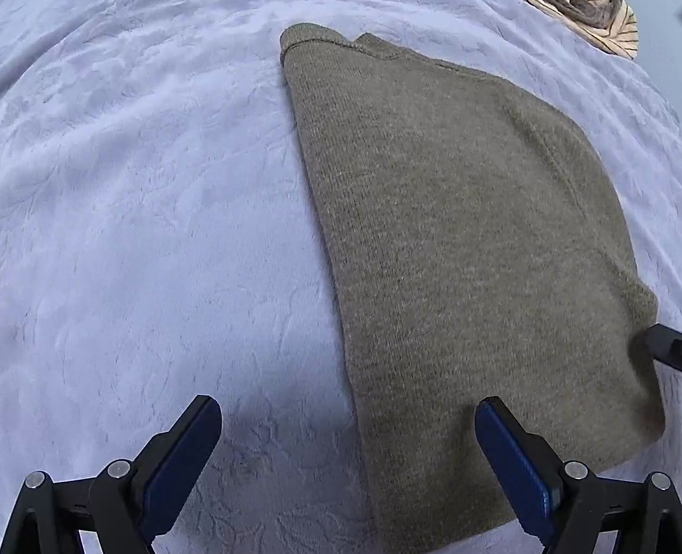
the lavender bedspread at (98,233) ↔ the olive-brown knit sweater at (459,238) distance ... 211 millimetres
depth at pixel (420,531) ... 125 millimetres
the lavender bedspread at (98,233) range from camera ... 168 millimetres
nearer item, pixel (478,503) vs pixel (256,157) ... Pixel (478,503)
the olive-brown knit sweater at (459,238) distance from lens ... 169 millimetres
